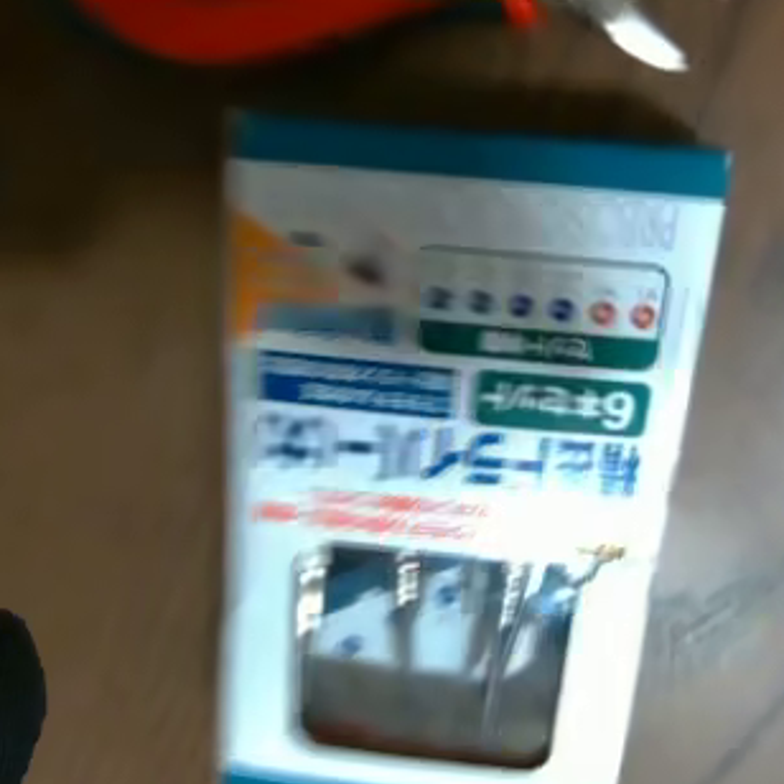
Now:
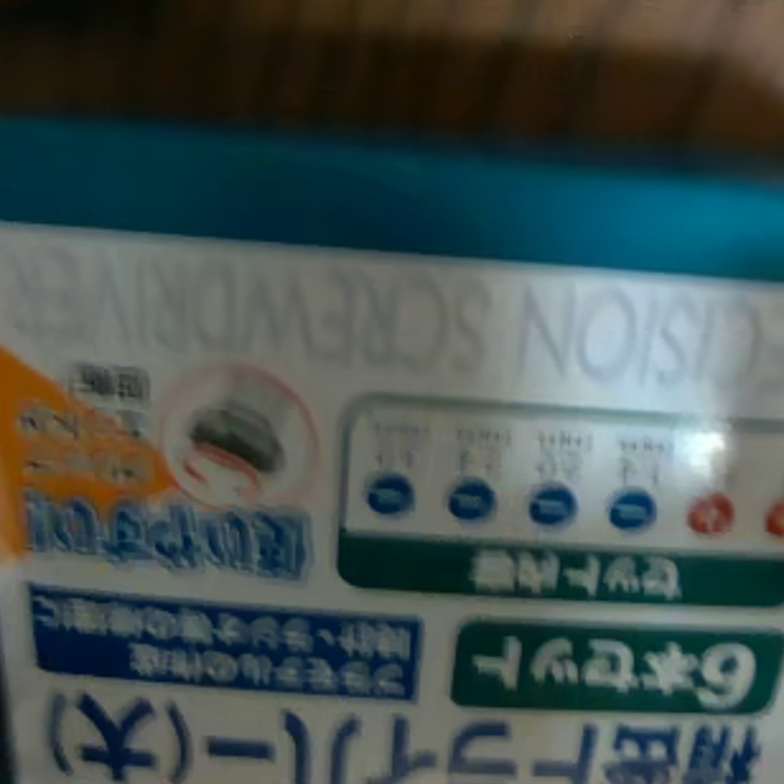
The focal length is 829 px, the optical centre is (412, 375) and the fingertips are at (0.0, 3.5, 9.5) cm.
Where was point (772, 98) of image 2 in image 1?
[654, 113]
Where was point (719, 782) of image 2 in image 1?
[617, 479]
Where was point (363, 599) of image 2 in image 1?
[427, 357]
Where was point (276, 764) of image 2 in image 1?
[377, 457]
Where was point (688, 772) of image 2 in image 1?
[600, 471]
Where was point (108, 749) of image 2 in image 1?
[285, 446]
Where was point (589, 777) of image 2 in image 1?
[545, 471]
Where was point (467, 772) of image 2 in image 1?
[480, 465]
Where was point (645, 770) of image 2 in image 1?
[576, 468]
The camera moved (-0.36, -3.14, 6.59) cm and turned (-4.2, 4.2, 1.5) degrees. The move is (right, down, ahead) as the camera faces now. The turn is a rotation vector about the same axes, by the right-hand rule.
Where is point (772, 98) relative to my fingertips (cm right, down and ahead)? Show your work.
Same point in image 1: (654, 113)
Lens distortion: small
Corrected for the turn = (654, 113) rotated by (4.2, -4.2, -1.5) degrees = (587, 44)
Disparity in x = 587 - 772 = -185 px
Pixels from centre = 587 - 412 = 175 px
Depth = (focal length · move right - pixels from centre · move ahead) / disparity = (829 · (-0.36) - 175 · 6.59) / (-185) = (-298.44 - 1153.25) / (-185) = -1451.69 / (-185) = 7.8 cm
Right of the camera = (x - centre x) · depth / focal length = (772 - 412) · 7.8 / 829 = 3.4 cm
Down from the camera = (y - centre y) · depth / focal length = (98 - 375) · 7.8 / 829 = -2.6 cm
From the fingertips = (right, down, depth) - fingertips = (3.4, -2.6, 7.8) - (0.0, 3.5, 9.5) = (3.4, -6.1, -1.7) cm
Between the fingers? no
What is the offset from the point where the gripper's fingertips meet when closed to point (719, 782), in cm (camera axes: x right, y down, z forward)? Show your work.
Same point in image 1: (617, 479)
Lens distortion: small
Corrected for the turn = (617, 479) rotated by (4.2, -4.2, -1.5) degrees = (554, 412)
Disparity in y = 412 - 782 = -370 px
Pixels from centre = 412 - 375 = 37 px
Depth = (focal length · move down - pixels from centre · move ahead) / disparity = (829 · (-3.14) - 37 · 6.59) / (-370) = (-2603.06 - 243.83) / (-370) = -2846.89 / (-370) = 7.7 cm
Right of the camera = (x - centre x) · depth / focal length = (719 - 412) · 7.7 / 829 = 2.9 cm
Down from the camera = (y - centre y) · depth / focal length = (782 - 375) · 7.7 / 829 = 3.8 cm
From the fingertips = (right, down, depth) - fingertips = (2.9, 3.8, 7.7) - (0.0, 3.5, 9.5) = (2.9, 0.3, -1.8) cm
Between the fingers? maybe
